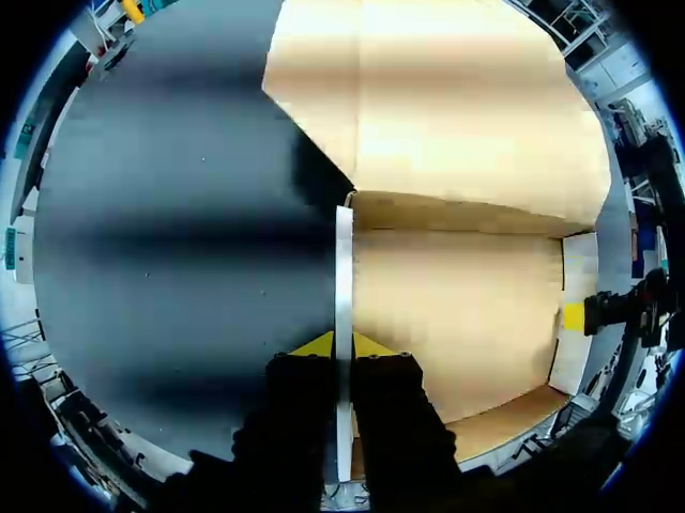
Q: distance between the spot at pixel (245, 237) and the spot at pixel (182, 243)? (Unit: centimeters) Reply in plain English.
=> The estimated distance from the spot at pixel (182, 243) to the spot at pixel (245, 237) is 4.3cm.
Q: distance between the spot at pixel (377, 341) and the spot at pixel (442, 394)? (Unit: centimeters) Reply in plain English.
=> The estimated distance from the spot at pixel (442, 394) to the spot at pixel (377, 341) is 6.2cm.
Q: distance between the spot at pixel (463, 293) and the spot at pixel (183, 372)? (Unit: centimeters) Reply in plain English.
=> The estimated distance from the spot at pixel (183, 372) to the spot at pixel (463, 293) is 18.2cm.
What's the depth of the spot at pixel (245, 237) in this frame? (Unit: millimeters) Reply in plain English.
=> Looking through the camera, the spot at pixel (245, 237) is about 111mm away.
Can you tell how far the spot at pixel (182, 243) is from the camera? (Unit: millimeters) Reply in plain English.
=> Measured from the camera, the spot at pixel (182, 243) is 108mm away.
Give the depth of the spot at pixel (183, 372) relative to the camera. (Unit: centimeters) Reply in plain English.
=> Looking through the camera, the spot at pixel (183, 372) is about 10.4cm away.
